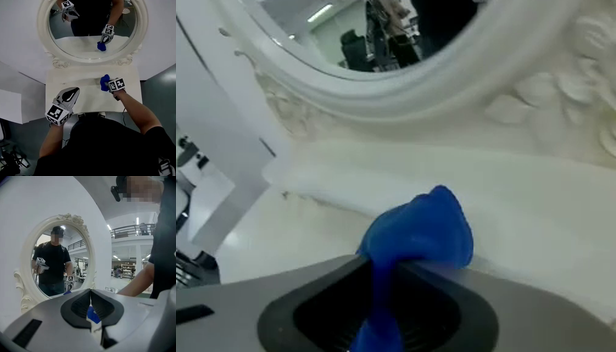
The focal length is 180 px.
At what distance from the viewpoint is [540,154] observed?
6.84 inches

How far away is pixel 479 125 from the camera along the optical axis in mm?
189

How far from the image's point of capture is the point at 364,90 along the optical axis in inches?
8.56

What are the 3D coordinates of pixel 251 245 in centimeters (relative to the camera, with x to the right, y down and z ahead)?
(-36.3, 18.3, 37.5)

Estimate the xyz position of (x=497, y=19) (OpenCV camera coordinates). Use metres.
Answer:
(0.082, -0.122, 0.108)

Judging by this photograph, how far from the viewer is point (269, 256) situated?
335mm

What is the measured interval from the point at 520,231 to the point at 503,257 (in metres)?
0.028

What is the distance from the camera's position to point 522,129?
165mm

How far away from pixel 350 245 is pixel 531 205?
26.2 centimetres

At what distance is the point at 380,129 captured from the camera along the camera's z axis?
0.272 m

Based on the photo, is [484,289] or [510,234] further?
[510,234]

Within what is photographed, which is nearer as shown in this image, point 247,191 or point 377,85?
point 377,85

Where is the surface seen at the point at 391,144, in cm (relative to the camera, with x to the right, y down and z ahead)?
(-0.7, -5.0, 28.5)

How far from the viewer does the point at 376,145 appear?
11.66 inches

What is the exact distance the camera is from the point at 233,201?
697mm

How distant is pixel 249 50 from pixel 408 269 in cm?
41.2

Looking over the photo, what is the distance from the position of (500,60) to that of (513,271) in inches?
6.61

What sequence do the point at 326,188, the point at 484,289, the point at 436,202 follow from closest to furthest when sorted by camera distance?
1. the point at 484,289
2. the point at 436,202
3. the point at 326,188

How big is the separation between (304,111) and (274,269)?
331mm

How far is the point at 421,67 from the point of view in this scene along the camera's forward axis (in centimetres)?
17.5

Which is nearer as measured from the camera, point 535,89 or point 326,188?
point 535,89

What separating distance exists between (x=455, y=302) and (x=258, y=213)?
0.592 metres

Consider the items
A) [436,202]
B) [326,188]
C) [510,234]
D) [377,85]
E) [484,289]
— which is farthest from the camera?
[326,188]
